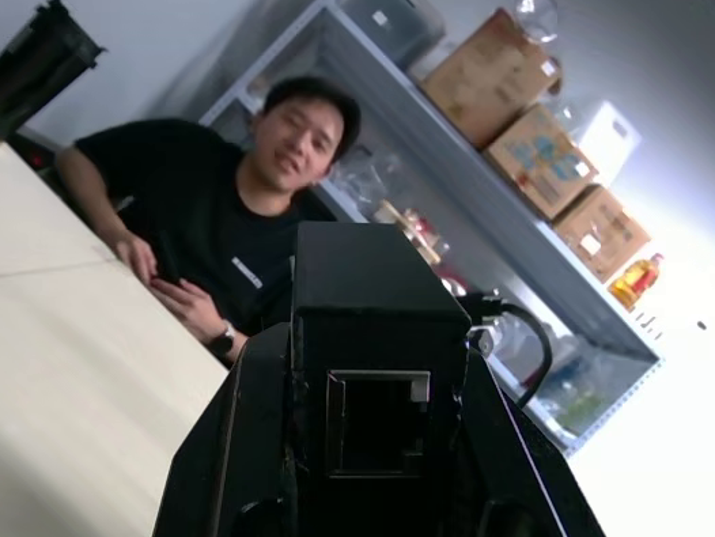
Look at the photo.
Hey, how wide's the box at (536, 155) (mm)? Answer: Just about 251 millimetres.
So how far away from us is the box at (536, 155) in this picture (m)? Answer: Roughly 1.366 metres from the viewpoint.
